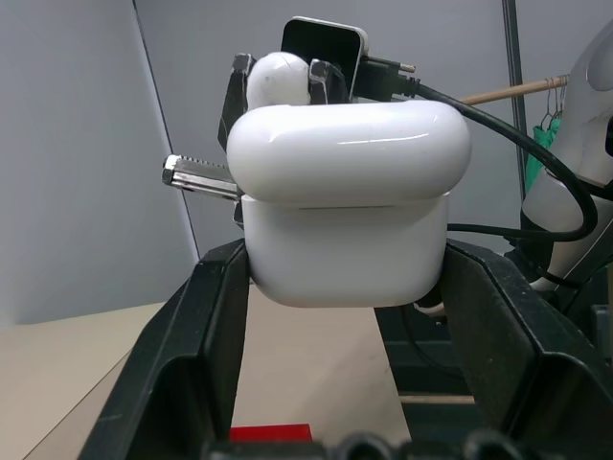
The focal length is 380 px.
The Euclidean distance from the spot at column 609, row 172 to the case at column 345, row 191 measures 24.8 centimetres.
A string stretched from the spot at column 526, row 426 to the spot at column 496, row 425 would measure 0.5 centimetres.
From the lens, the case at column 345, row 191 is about 7.6 centimetres away.
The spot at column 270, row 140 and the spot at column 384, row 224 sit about 3.2 centimetres from each other.
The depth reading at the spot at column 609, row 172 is 23.7 centimetres.
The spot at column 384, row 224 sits 8.4 centimetres from the camera.
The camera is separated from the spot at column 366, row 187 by 7.5 centimetres.
